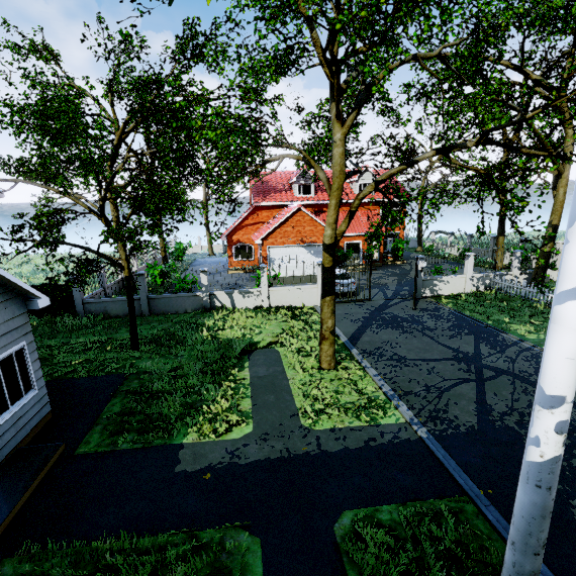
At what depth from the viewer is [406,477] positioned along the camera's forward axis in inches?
259

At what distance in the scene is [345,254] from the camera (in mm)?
29881

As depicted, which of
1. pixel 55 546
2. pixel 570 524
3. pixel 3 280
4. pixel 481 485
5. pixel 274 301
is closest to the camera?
pixel 55 546

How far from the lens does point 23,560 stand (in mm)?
4978

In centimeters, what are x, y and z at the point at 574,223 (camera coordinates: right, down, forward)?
(231, -51, 263)

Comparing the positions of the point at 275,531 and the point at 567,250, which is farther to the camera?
the point at 275,531

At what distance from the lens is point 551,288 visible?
1945 cm

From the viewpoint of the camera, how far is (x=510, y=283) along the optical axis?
827 inches

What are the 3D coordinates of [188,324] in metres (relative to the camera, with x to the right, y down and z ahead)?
(-4.86, 1.83, 15.70)

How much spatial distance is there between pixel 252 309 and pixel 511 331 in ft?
41.4

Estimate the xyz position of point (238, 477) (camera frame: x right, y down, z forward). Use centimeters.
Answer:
(-102, 392, 658)

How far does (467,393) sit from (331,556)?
6605 mm

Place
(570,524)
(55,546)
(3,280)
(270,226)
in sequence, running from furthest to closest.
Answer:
1. (270,226)
2. (3,280)
3. (570,524)
4. (55,546)

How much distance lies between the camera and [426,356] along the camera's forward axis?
39.7ft

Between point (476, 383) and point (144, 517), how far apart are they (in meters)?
9.64

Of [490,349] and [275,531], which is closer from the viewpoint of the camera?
[275,531]

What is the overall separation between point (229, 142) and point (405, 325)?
11084mm

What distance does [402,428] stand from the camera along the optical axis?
811 centimetres

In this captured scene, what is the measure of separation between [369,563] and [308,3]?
13887 millimetres

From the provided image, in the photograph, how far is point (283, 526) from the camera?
18.1 feet

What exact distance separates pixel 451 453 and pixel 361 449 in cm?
203

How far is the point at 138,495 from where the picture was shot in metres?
6.12

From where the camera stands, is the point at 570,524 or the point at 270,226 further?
the point at 270,226
